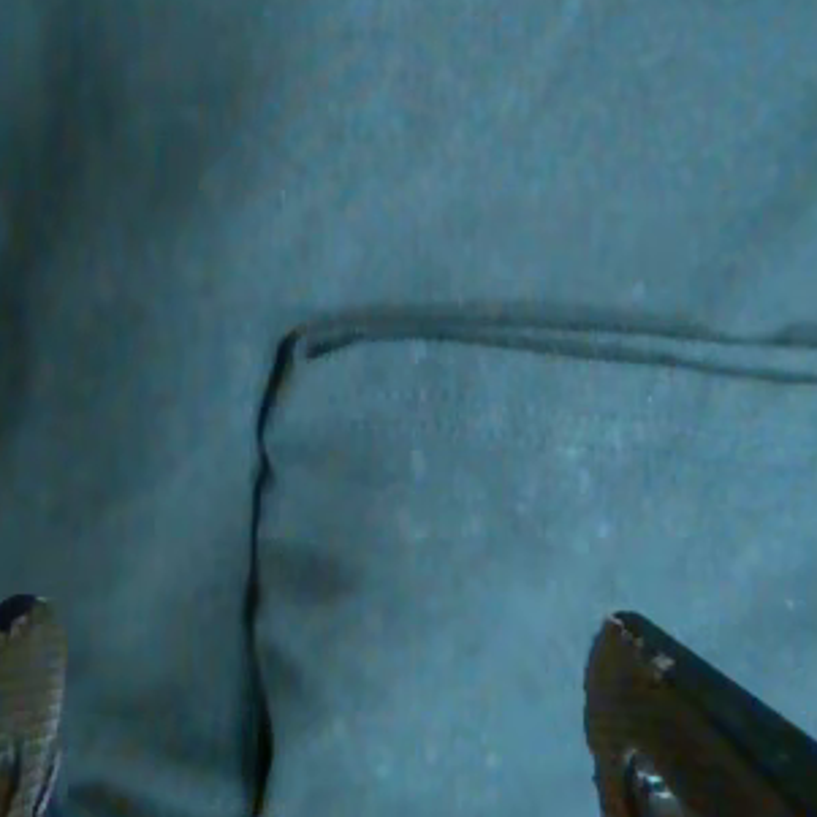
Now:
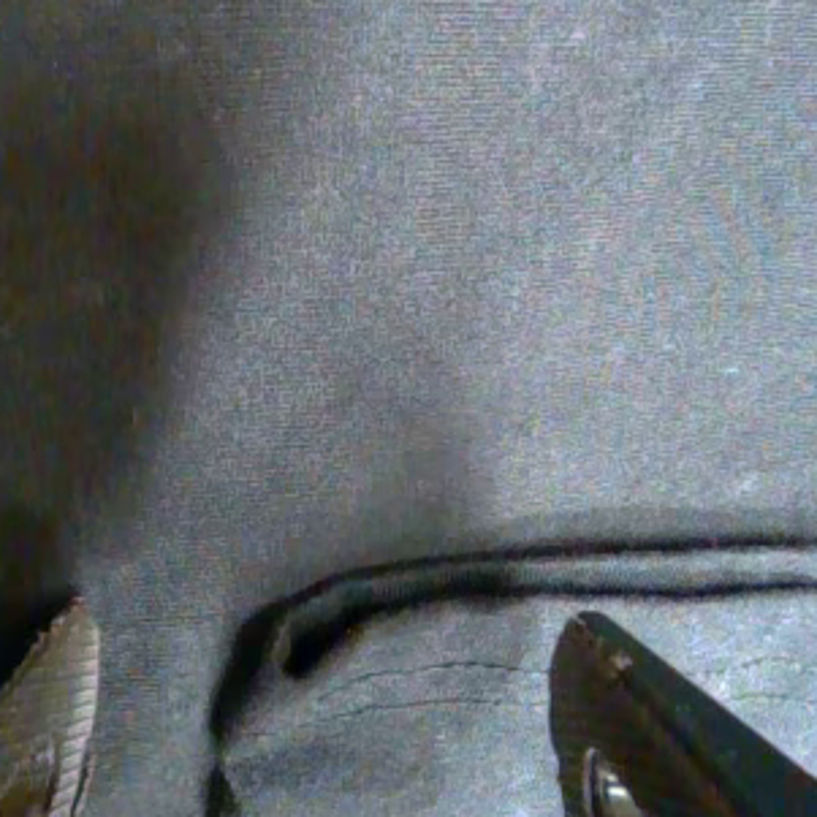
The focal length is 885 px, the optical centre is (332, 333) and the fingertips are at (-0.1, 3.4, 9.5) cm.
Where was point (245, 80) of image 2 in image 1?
out of view
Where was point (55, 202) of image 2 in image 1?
[173, 63]
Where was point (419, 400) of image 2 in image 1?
[396, 206]
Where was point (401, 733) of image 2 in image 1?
[386, 445]
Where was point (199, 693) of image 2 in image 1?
[251, 392]
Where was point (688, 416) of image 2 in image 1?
[590, 238]
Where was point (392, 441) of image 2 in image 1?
[378, 231]
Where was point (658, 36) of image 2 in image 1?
out of view
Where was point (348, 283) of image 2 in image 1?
[347, 124]
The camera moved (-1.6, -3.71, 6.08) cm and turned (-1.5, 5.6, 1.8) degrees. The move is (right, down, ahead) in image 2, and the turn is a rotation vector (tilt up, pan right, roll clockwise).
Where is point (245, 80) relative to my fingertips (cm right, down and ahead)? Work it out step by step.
Same point in image 1: out of view, so can't triangulate
Depth by eye ≈ 9.2 cm
Right of the camera = (x - centre x) · depth / focal length = (245 - 332) · 9.2 / 885 = -0.9 cm
Down from the camera = (y - centre y) · depth / focal length = (80 - 333) · 9.2 / 885 = -2.6 cm
From the fingertips = (right, down, depth) - fingertips = (-0.9, -2.6, 9.2) - (-0.1, 3.4, 9.5) = (-0.8, -6.0, -0.3) cm
Would the fingertips close on that exact spot? no
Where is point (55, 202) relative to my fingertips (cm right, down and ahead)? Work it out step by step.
Same point in image 1: (173, 63)
Lens distortion: small
Without the rotation = (173, 63) rotated by (1.5, -5.6, -1.8) degrees = (71, 37)
Parallax in y = 37 - 202 = -165 px
Pixels from centre = 37 - 333 = -296 px
Depth = (focal length · move down - pixels from centre · move ahead) / parallax = (885 · (-3.71) - (-296) · 6.08) / (-165) = (-3283.35 - (-1799.68)) / (-165) = -1483.67 / (-165) = 9.0 cm
Right of the camera = (x - centre x) · depth / focal length = (55 - 332) · 9.0 / 885 = -2.8 cm
Down from the camera = (y - centre y) · depth / focal length = (202 - 333) · 9.0 / 885 = -1.3 cm
From the fingertips = (right, down, depth) - fingertips = (-2.8, -1.3, 9.0) - (-0.1, 3.4, 9.5) = (-2.7, -4.7, -0.5) cm
Would the fingertips close on that exact spot? no
